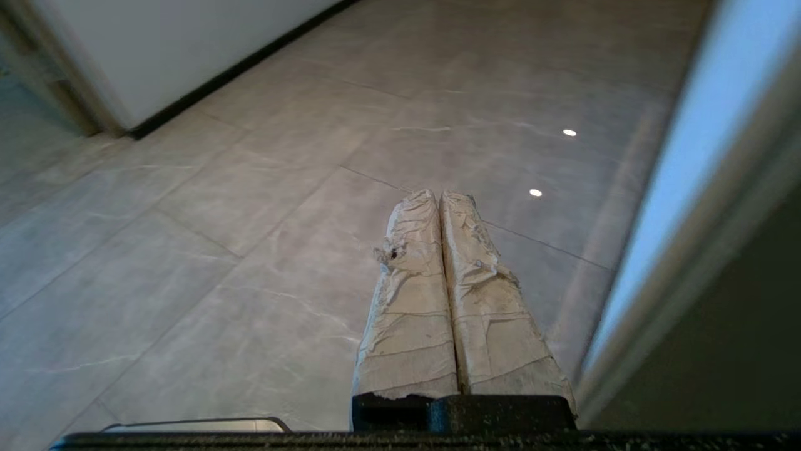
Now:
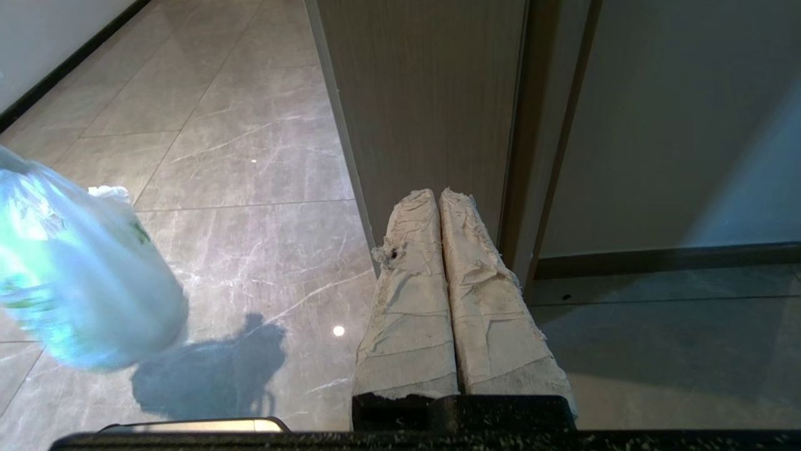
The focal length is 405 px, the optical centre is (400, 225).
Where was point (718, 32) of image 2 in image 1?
out of view
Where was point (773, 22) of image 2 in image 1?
out of view
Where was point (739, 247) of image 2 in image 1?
out of view
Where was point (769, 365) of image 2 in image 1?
out of view
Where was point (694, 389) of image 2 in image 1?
out of view
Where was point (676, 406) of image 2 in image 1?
out of view
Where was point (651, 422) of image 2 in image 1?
out of view
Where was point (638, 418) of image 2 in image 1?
out of view
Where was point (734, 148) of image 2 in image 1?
out of view
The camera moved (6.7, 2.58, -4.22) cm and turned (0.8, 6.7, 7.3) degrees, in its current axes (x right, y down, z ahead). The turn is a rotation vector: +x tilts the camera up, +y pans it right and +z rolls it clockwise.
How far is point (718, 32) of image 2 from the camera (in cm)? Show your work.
Same point in image 1: out of view, so can't triangulate
Estimated depth ~ 52.6 cm
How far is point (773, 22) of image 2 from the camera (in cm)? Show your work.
Same point in image 1: out of view, so can't triangulate
Estimated depth ~ 52.4 cm
